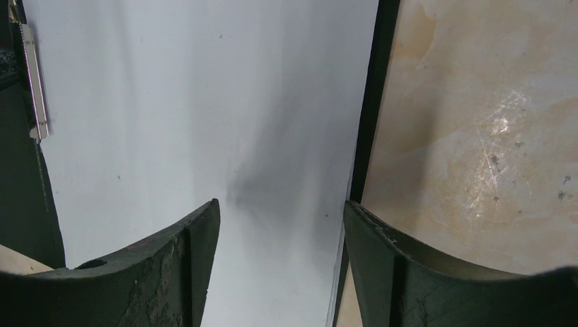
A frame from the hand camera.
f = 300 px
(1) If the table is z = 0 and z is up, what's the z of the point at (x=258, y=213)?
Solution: about 0.0 inches
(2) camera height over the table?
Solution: about 5.6 inches
